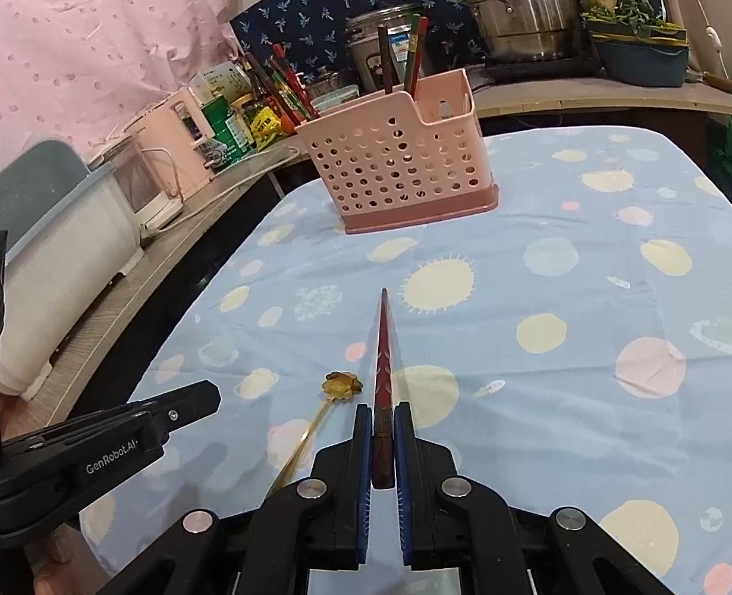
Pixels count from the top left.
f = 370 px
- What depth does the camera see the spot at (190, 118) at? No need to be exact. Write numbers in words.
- seventy-five centimetres
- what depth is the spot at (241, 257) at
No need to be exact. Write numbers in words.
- fifty-three centimetres
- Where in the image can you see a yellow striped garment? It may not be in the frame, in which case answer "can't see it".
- can't see it
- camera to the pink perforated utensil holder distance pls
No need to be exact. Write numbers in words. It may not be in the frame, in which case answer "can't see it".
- thirty-six centimetres
